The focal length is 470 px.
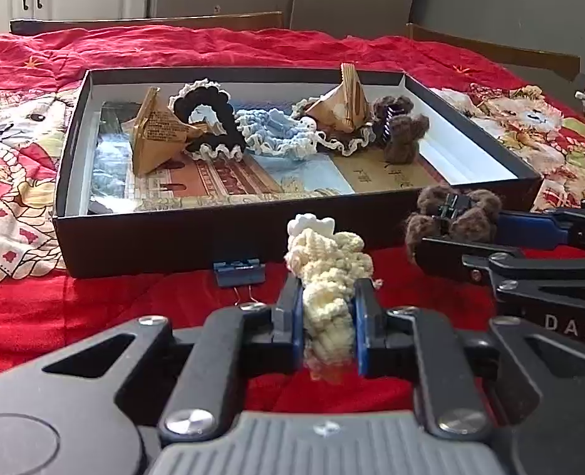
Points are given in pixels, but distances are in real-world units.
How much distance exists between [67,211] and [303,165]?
17.6 cm

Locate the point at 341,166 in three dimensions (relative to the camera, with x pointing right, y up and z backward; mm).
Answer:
(37, 55, -353)

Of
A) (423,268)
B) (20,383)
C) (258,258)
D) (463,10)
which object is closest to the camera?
(20,383)

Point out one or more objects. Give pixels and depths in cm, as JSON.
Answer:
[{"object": "small blue clip", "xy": [240, 272], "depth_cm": 25.0}, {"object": "cream crocheted scrunchie", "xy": [331, 278], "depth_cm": 14.0}, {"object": "black shallow box", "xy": [233, 225], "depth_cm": 24.1}, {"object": "brown fuzzy hair clip", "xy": [453, 213], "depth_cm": 22.8}]

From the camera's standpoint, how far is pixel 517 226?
0.721 ft

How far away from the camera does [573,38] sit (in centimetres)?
99.6

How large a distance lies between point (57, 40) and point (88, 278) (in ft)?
1.45

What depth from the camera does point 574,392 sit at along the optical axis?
2.45 inches

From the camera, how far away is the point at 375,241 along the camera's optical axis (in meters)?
0.28

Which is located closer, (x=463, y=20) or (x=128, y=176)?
(x=128, y=176)

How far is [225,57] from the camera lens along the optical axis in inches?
20.15

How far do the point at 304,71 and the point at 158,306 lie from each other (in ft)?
0.94

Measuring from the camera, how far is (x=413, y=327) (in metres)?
0.10

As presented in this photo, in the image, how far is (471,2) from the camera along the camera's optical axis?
132.0cm

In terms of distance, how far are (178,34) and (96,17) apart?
125.8 centimetres

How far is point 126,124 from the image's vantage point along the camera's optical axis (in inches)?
14.12

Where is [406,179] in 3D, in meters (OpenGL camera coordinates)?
(0.087, 0.044, -0.348)

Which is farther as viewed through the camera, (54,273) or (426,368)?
(54,273)
